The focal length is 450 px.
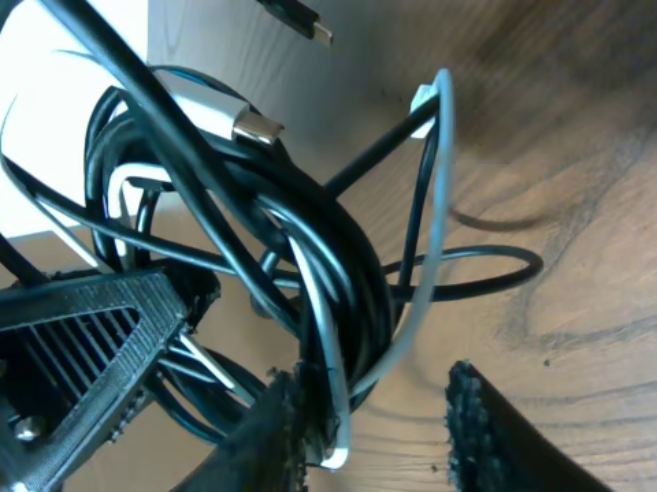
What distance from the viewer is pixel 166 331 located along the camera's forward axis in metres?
0.13

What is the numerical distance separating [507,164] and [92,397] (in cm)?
17.0

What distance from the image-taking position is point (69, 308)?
0.13 metres

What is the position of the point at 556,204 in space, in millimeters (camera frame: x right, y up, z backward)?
(88, 16, -165)

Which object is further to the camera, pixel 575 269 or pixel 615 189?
pixel 575 269

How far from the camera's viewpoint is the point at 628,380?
15.6cm

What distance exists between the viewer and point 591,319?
16.3 cm

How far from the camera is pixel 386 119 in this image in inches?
9.43

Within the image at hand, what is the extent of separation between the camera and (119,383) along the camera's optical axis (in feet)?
0.44

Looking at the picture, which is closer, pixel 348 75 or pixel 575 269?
pixel 575 269

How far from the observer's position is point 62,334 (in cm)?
13.7

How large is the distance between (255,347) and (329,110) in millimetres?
365

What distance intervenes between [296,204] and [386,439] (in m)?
0.28

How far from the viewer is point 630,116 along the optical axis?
13.5 cm

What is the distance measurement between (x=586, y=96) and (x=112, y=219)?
0.523ft

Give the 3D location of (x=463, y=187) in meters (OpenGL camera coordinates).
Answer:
(0.063, 0.027, -0.204)

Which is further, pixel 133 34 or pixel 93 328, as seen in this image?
pixel 133 34
